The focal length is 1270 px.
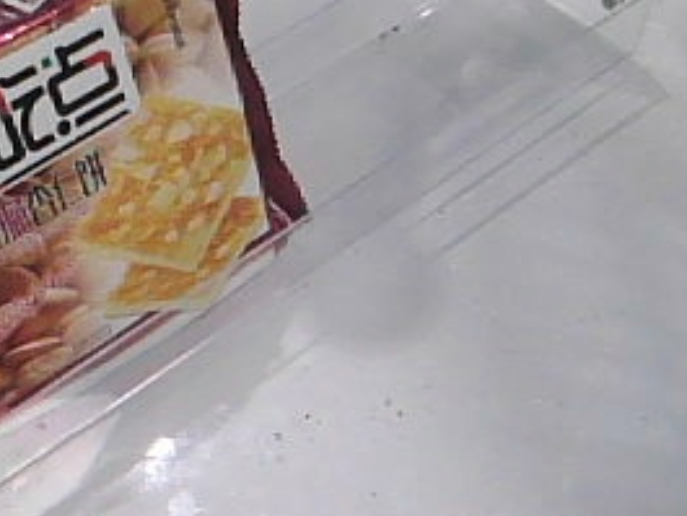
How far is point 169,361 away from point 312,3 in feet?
0.634

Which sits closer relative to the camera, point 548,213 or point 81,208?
point 81,208

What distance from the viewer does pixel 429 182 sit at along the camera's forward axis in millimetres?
488

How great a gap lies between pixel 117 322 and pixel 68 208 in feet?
0.161

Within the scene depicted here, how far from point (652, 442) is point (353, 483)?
0.315ft

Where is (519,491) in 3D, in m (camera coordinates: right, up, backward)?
(0.055, -0.073, -0.406)

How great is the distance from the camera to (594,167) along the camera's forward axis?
0.495m

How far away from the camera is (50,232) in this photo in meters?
0.372

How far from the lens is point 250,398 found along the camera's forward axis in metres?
0.423

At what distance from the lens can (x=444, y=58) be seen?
53.1 cm

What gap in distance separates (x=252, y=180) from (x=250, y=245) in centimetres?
2.6

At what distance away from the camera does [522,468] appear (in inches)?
16.18

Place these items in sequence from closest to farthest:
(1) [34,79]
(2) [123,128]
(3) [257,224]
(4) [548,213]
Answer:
1. (1) [34,79]
2. (2) [123,128]
3. (3) [257,224]
4. (4) [548,213]

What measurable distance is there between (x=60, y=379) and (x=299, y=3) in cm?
22.3

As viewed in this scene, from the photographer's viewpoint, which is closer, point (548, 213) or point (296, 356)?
point (296, 356)

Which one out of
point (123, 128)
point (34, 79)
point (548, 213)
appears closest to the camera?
point (34, 79)

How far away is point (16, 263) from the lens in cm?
36.7

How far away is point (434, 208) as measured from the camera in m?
0.480

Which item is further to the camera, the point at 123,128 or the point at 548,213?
the point at 548,213

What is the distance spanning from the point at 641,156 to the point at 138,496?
0.233 m

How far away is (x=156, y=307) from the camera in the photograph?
16.34 inches

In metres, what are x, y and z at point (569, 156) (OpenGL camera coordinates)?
(0.084, 0.038, -0.499)

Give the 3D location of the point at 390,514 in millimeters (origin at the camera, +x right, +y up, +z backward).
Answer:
(14, -80, -398)
